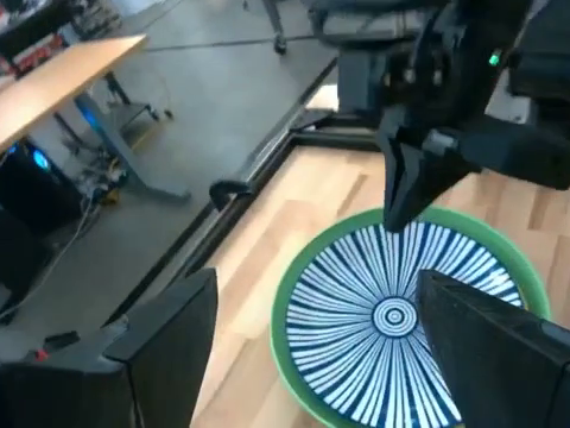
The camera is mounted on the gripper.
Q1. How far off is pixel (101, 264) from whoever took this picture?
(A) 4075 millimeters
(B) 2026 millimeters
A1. (B) 2026 millimeters

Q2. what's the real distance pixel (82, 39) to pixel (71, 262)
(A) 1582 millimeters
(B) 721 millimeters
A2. (A) 1582 millimeters

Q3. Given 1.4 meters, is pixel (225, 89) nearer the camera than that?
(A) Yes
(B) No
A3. (B) No

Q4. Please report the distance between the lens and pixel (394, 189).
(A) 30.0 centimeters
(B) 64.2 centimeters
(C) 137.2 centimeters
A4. (A) 30.0 centimeters

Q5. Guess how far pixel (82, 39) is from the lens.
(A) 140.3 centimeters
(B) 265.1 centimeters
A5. (B) 265.1 centimeters

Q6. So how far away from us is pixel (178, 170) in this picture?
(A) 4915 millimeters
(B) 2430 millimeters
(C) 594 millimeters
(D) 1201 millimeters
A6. (B) 2430 millimeters

